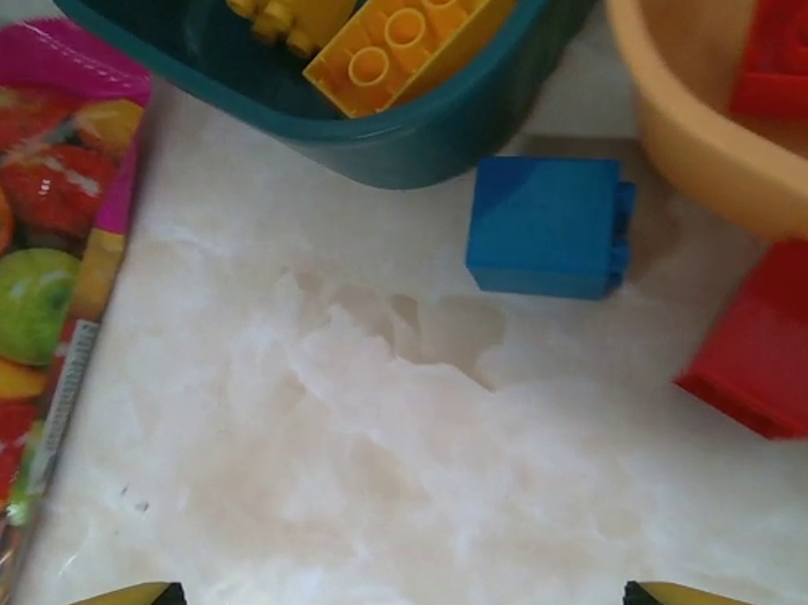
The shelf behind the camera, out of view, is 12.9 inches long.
Q: How far is it from the blue brick located at (550, 227) over to the teal tray located at (435, 138)? Use centimetres.
A: 3.9
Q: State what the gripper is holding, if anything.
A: Nothing
Q: How wide should I open the fingers to get around the blue brick located at (550, 227)? Use centimetres.
A: 4.4
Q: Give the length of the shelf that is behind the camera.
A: 12.9 inches
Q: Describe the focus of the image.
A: Slightly soft and blurry
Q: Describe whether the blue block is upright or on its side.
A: The blue block is lying on its side.
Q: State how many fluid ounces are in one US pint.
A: 16 fluid ounces
